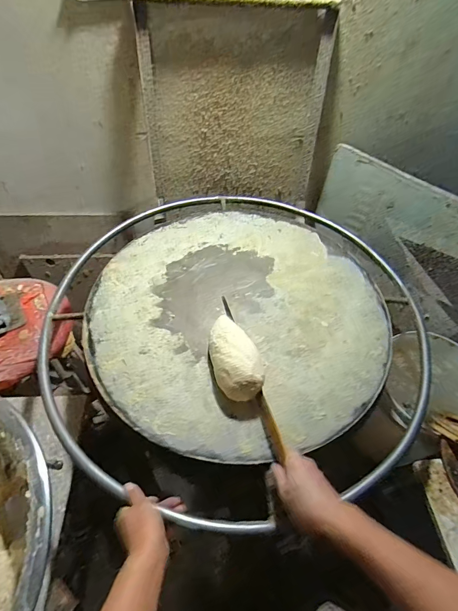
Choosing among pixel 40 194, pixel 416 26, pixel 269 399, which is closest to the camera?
pixel 269 399

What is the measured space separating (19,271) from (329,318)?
114.7 centimetres

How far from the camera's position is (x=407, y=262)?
1032 mm

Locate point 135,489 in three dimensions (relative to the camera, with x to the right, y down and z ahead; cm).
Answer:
(-14.5, 28.4, 53.2)

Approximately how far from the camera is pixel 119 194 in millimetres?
1110

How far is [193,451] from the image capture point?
21.96 inches

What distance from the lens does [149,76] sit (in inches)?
33.36

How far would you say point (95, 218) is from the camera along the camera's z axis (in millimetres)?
1175

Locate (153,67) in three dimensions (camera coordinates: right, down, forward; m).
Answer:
(-0.184, -0.580, 0.841)

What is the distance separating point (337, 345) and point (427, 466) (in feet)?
1.05

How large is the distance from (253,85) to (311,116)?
173mm

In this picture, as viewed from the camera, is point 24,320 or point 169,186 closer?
point 24,320

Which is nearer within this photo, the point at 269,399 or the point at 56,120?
the point at 269,399

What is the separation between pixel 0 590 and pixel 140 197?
95.7 centimetres

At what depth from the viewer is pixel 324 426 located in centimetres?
58.8

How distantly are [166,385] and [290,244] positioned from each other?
46.2 centimetres

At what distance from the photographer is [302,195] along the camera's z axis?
105.5cm

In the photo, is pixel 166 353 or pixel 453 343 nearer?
pixel 166 353

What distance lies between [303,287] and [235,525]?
0.48 metres

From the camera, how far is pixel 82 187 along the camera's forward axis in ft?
3.62

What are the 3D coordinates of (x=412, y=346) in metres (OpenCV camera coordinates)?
(0.492, 0.111, 0.922)

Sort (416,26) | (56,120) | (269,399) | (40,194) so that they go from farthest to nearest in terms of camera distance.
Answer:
(40,194), (56,120), (416,26), (269,399)

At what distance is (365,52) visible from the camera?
0.87 m
